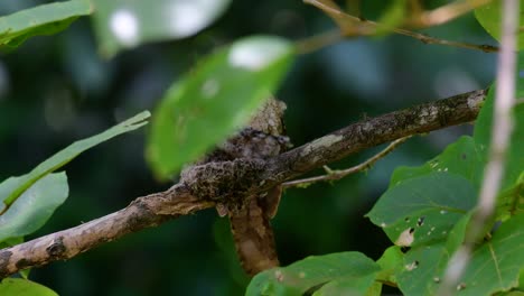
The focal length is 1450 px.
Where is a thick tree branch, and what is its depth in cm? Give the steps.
Position in the image: (376, 135)
Edge pixels: (269, 168), (484, 96)
Size in pixels = √((484 − 269)² + (168 − 96)²) = 227 px
Physical size ≈ 23.6 cm
Distance from the camera = focal length × physical size ÷ size in pixels = 1450 × 23.6 ÷ 227 = 150.7 cm
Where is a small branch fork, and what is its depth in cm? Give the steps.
Position in the image: (344, 172)
Edge pixels: (283, 188), (410, 137)
Size in pixels = √((410 − 283)² + (188 − 137)²) = 137 px
Physical size ≈ 16.5 cm
Distance from the camera = focal length × physical size ÷ size in pixels = 1450 × 16.5 ÷ 137 = 174.6 cm
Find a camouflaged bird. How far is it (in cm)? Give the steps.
Position in the image: (259, 204)
Edge pixels: (250, 274), (270, 99)
Size in pixels = √((270 − 250)² + (274 − 99)²) = 176 px
Physical size ≈ 23.0 cm
Distance from the camera = focal length × physical size ÷ size in pixels = 1450 × 23.0 ÷ 176 = 189.5 cm
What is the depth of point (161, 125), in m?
0.997
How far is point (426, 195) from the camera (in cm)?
133.5
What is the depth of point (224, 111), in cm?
99.6
